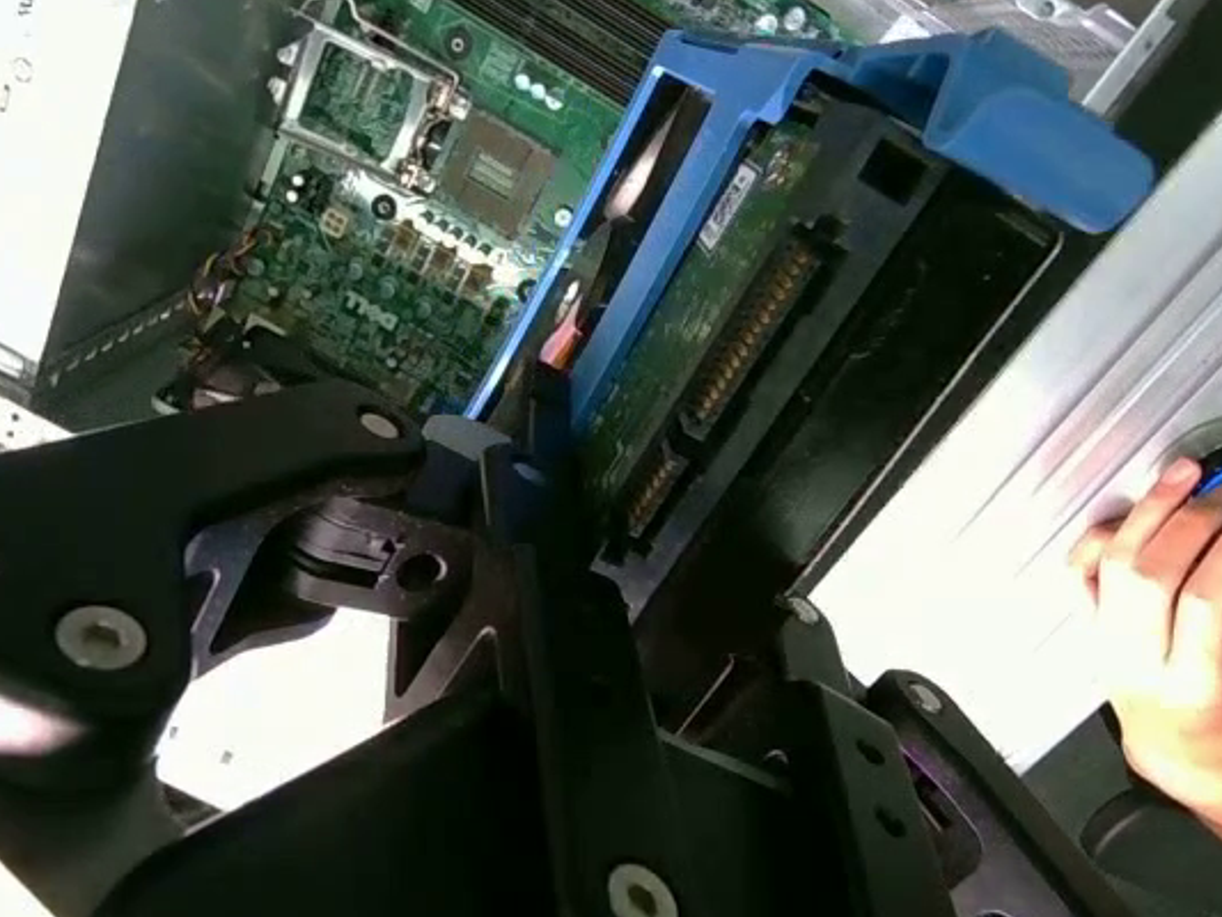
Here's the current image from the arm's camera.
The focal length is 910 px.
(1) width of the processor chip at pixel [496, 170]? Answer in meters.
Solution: 0.043 m
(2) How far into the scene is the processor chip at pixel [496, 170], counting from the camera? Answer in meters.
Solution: The processor chip at pixel [496, 170] sits about 0.391 m away.
